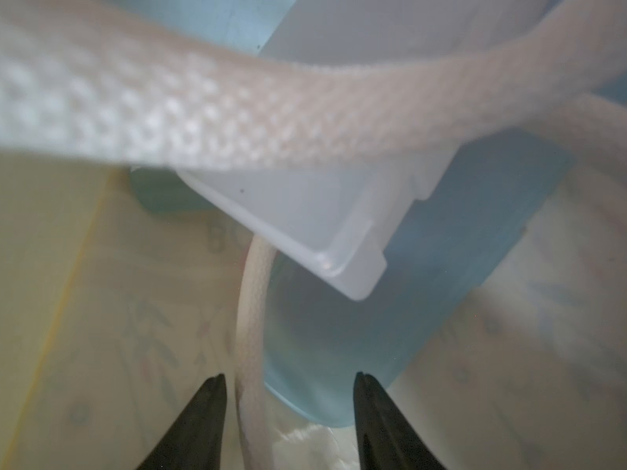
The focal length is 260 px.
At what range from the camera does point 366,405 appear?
0.274 ft

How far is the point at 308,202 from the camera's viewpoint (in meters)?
0.064

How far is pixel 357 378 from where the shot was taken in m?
0.093

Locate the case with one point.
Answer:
(319,345)

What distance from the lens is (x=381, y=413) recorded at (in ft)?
0.251

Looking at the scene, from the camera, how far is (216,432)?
75 millimetres

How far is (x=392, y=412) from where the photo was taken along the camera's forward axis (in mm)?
77

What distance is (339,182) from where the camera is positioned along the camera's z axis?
2.54 inches
